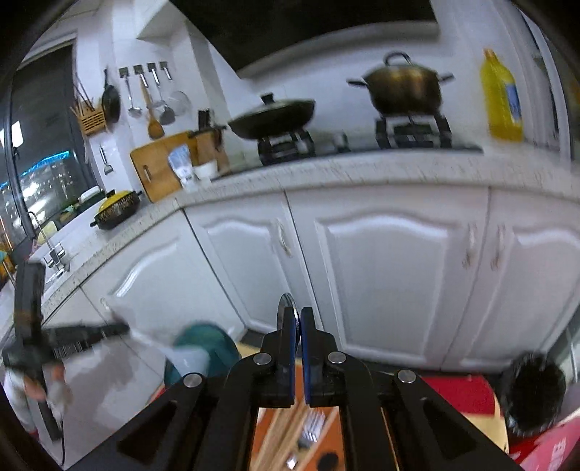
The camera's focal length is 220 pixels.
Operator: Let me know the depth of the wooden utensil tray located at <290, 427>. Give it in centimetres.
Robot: 25.3
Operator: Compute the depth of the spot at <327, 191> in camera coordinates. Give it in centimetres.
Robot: 45.3
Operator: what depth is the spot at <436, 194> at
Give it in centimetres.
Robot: 34.0
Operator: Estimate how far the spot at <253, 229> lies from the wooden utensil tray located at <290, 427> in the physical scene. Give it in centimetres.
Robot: 51.0
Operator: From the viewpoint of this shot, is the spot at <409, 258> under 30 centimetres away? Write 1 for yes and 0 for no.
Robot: 0
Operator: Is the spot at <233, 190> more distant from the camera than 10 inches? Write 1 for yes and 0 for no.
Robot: 1
